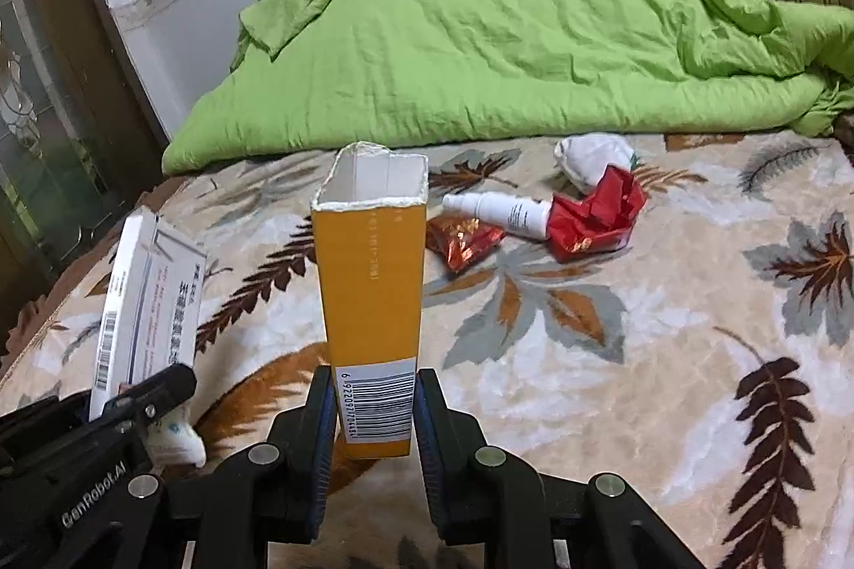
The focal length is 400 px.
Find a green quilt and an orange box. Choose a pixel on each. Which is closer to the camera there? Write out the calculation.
Green quilt: at (557, 6), depth ≈ 43.1 cm
Orange box: at (369, 209), depth ≈ 7.9 cm
Compare the depths: 7.9 < 43.1
Closer: orange box
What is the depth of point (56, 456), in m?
0.093
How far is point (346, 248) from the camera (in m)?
0.084
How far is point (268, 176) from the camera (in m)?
0.557
